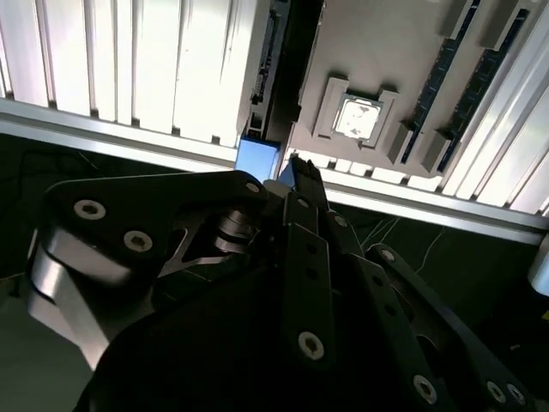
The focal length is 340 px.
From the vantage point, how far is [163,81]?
310mm

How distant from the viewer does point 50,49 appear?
299mm

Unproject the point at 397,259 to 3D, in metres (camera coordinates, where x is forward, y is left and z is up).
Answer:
(0.122, -0.045, -0.020)

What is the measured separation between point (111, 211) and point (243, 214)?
0.143ft

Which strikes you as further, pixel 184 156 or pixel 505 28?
pixel 184 156

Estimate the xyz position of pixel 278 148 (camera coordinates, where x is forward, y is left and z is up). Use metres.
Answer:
(0.172, -0.002, 0.028)

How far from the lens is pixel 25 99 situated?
1.057 ft

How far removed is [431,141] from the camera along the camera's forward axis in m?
0.321

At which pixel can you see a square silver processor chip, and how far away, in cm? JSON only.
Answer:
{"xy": [354, 118], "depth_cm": 30.3}

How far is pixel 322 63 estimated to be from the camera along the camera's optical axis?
0.292m

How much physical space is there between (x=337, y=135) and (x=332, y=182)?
5.9 cm

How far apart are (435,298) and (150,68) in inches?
11.73

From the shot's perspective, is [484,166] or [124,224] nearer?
[124,224]

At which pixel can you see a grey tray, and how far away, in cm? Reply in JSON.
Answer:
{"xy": [386, 43], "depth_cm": 28.2}

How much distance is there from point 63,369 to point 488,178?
1714 mm

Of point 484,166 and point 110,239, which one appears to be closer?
point 110,239

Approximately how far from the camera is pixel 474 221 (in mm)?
377

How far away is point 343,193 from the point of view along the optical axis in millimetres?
364

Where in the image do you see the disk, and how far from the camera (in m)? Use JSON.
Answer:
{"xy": [257, 160], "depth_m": 0.175}

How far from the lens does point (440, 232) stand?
1429 millimetres
